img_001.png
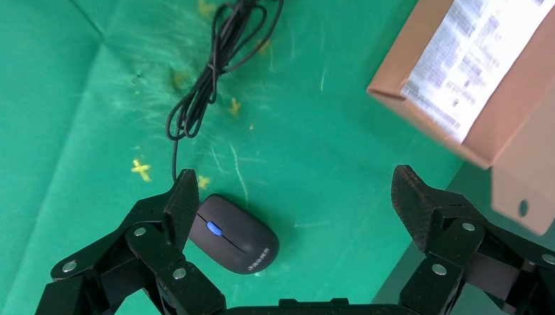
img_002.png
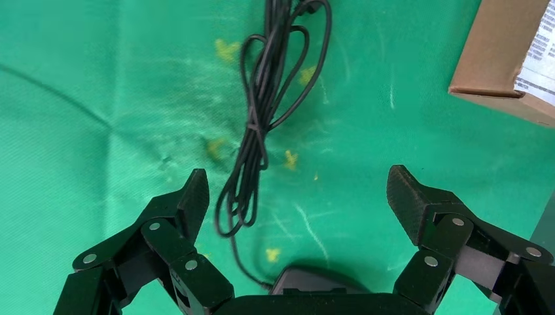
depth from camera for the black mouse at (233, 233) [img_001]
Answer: 12.5 inches.
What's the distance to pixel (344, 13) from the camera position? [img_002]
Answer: 7.3 inches.
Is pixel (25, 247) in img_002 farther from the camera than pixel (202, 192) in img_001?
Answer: No.
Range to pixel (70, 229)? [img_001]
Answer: 10.7 inches.
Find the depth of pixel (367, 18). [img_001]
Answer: 11.9 inches.
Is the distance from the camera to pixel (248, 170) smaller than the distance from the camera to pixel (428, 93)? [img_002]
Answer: Yes.
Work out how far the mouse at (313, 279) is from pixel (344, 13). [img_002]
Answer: 7.8 inches.
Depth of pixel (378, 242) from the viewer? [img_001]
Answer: 16.9 inches.
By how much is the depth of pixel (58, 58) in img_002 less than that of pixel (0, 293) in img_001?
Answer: 4.9 inches.
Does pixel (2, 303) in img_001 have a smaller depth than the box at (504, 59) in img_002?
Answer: No.
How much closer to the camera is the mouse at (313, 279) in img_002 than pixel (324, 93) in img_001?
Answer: 3.2 inches.
